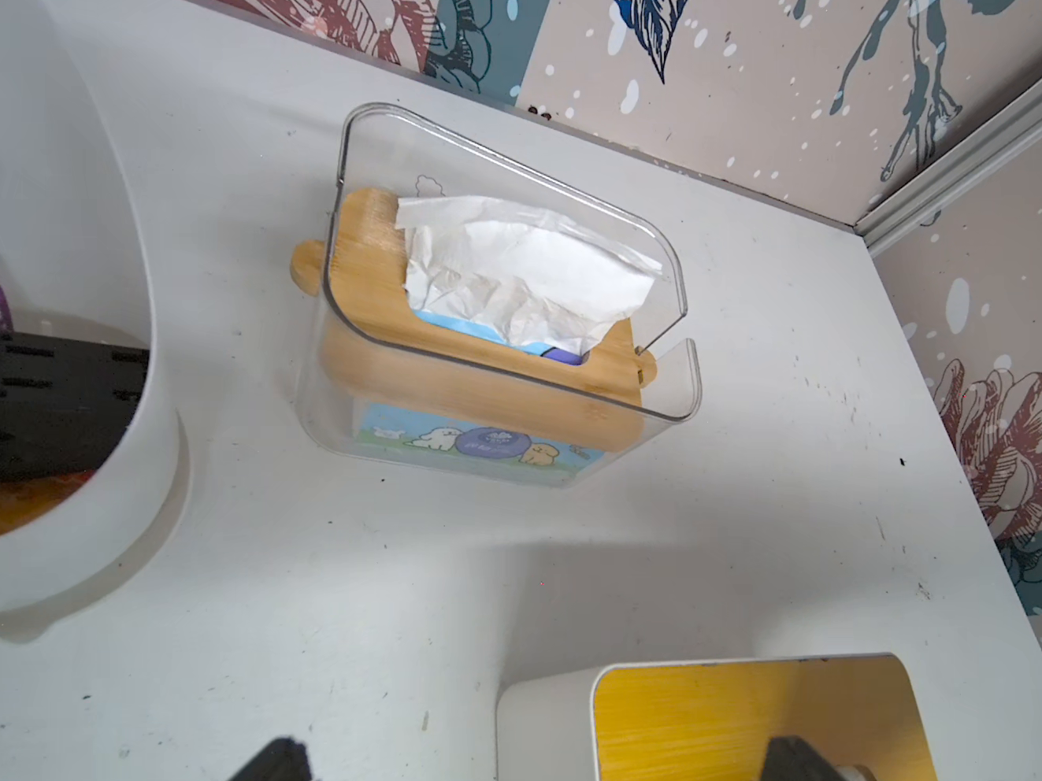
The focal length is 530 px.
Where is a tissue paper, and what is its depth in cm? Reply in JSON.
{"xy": [511, 268], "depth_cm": 24.2}
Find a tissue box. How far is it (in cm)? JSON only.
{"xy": [401, 376], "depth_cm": 21.9}
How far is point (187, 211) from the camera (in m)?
0.286
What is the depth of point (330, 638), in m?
0.248
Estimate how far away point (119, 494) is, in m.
0.156
